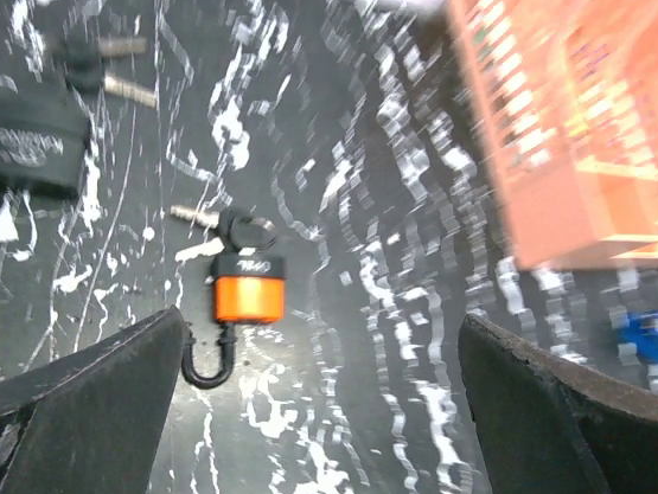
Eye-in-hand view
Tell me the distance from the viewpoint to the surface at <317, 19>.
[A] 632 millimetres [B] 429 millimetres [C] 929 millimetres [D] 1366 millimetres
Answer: [B]
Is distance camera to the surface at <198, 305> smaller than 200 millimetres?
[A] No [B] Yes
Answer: [A]
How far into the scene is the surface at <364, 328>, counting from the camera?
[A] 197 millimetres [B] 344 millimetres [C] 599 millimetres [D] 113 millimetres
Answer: [B]
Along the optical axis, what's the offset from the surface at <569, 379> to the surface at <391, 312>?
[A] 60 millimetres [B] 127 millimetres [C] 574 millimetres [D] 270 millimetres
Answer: [D]
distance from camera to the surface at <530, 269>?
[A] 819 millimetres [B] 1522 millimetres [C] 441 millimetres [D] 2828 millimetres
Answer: [C]
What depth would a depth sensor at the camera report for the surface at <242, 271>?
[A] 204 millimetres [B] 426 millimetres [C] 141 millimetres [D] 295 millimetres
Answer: [D]
